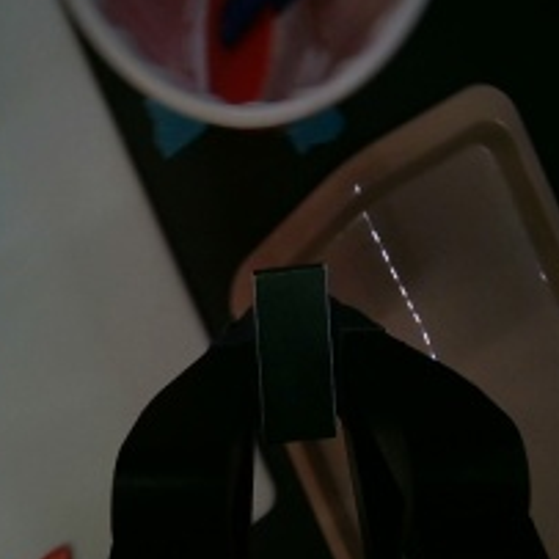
The surface at (x=15, y=37) closer than the surface at (x=527, y=519)?
Answer:
Nope
The surface at (x=400, y=4) closer than the pink tray at (x=483, y=227)?
Answer:
Yep
What's the distance from my viewpoint to the surface at (x=89, y=428)? Reply in plain English.
Answer:
Along the camera's viewing axis, the surface at (x=89, y=428) is 206 millimeters out.
Quick one: depth of the surface at (x=224, y=276)? Reply in plain English.
Answer:
The range from the camera to the surface at (x=224, y=276) is 205 millimeters.
camera to the surface at (x=75, y=331) distance pls
Reply in plain English.
Answer:
The estimated depth of the surface at (x=75, y=331) from the camera is 205 millimeters.
What's the straight distance from the pink tray at (x=483, y=227) over to the surface at (x=400, y=4)? Reply in plain English.
Answer:
The 3D distance between the pink tray at (x=483, y=227) and the surface at (x=400, y=4) comes to 125 millimeters.
I want to know how far the surface at (x=23, y=227) is from the camera. Reply in plain English.
Answer:
The image puts the surface at (x=23, y=227) at a depth of 203 millimeters.
